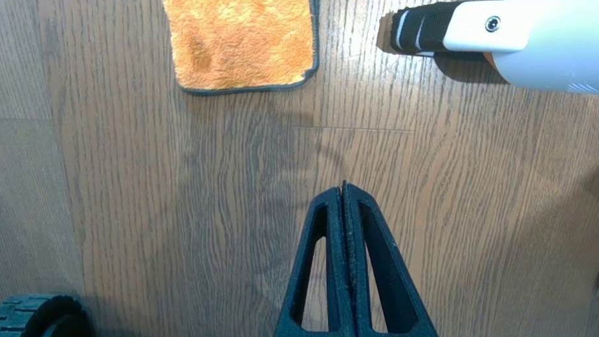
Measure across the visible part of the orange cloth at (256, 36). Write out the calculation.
Actual span ≈ 13.7 cm
Edges: (171, 36), (313, 36)
Span in pixels = 313 − 171 = 142 px
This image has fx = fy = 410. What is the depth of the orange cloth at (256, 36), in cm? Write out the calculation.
Depth = focal length × actual span / span in pixels = 410 × 13.7 / 142 = 39.6 cm
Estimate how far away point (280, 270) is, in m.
0.49
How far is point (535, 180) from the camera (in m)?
0.44
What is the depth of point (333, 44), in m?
0.40
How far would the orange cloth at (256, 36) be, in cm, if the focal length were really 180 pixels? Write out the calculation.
Depth = focal length × actual span / span in pixels = 180 × 13.7 / 142 = 17.4 cm
